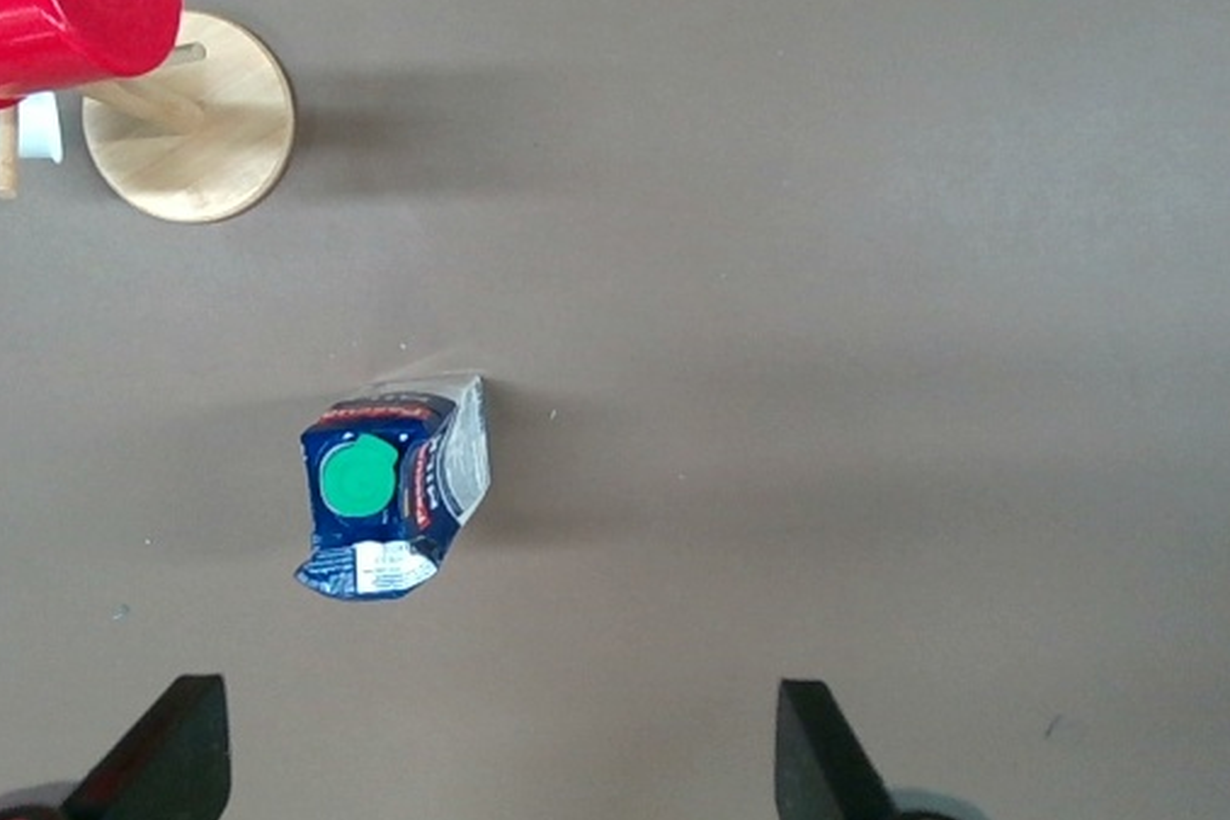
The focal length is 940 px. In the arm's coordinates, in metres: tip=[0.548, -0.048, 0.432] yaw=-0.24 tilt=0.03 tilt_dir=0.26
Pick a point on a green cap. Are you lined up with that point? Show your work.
Green cap: at (362, 467)
Where the gripper would land: (530, 427)
Gap right in the image ≈ -0.069 m
Gap up in the image ≈ 0.010 m (measured in the arm's xy plane; from this camera angle, the point appears below the landing spot)
Image right, in the arm's axes = (cos(yaw), sin(yaw)) = (cos(-0.24), sin(-0.24)) = (0.971, -0.238)
Image up, in the arm's axes = (-sin(yaw), cos(yaw)) = (0.238, 0.971)
Move = gap right × image right + gap up × image up = -0.069 × (0.971, -0.238) + 0.010 × (0.238, 0.971) = (-0.065, 0.026) m
Goal = tip + move = (0.548, -0.048) + (-0.065, 0.026) = (0.483, -0.022) m
Distance to move = √((-0.065)² + 0.026²) = 0.070 m
Lined up (within 0.02 m)? 0.070 ≥ 0.02, so no
